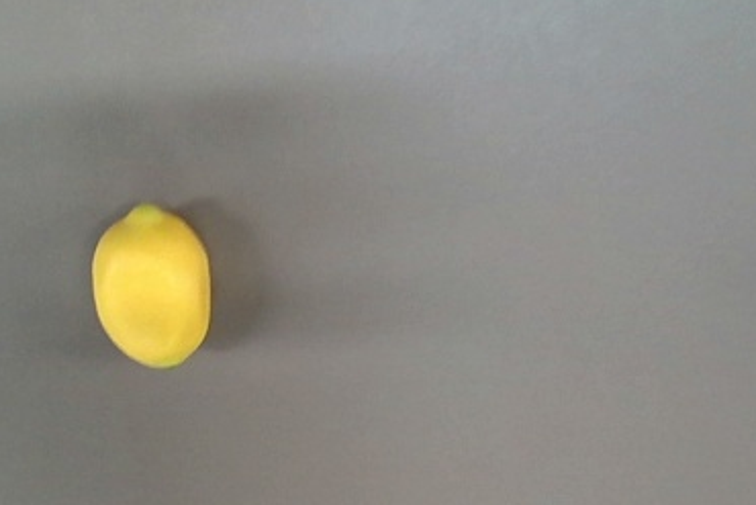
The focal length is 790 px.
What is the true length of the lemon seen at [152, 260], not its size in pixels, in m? The longest side of the lemon seen at [152, 260] is approximately 0.087 metres.
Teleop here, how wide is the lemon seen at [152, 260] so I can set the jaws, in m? The lemon seen at [152, 260] has a width of 0.060 metres.
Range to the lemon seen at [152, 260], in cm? In camera coordinates, the lemon seen at [152, 260] has a depth of 41.3 centimetres.
